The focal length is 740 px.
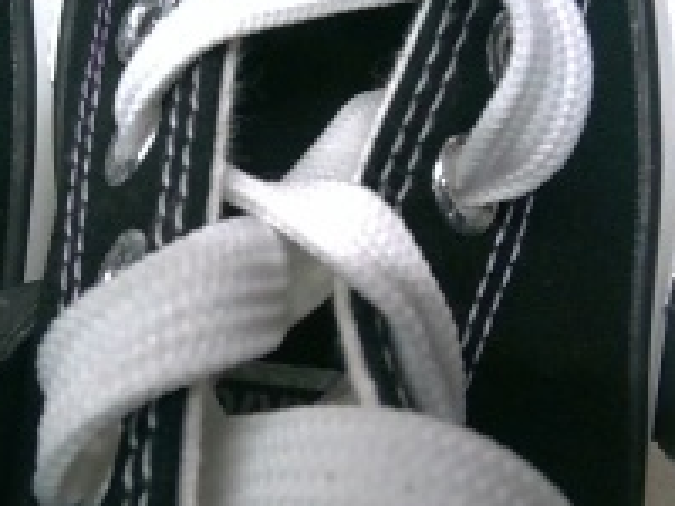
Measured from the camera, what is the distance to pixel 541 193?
7.8cm

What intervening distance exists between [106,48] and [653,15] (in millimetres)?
58

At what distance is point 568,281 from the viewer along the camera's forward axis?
79 mm

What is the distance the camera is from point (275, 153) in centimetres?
7.7

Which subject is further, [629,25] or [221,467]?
[629,25]

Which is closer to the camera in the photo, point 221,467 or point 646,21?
point 221,467

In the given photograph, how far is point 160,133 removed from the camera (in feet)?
0.229

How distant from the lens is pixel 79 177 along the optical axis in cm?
7.3

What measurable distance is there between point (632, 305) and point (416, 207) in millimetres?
27

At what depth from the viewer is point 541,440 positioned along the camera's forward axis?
3.09 inches

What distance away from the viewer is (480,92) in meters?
0.075

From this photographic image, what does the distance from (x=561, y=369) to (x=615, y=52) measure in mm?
34

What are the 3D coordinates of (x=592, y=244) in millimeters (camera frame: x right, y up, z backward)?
(27, 1, -79)

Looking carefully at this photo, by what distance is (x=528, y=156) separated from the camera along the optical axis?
7.4cm

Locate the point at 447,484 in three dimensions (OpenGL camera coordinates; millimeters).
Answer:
(9, -18, -58)

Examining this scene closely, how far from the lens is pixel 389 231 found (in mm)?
66

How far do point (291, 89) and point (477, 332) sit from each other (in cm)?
3.2

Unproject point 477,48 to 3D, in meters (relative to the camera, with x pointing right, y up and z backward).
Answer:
(0.014, 0.020, -0.074)

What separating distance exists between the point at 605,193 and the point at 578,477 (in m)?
0.030
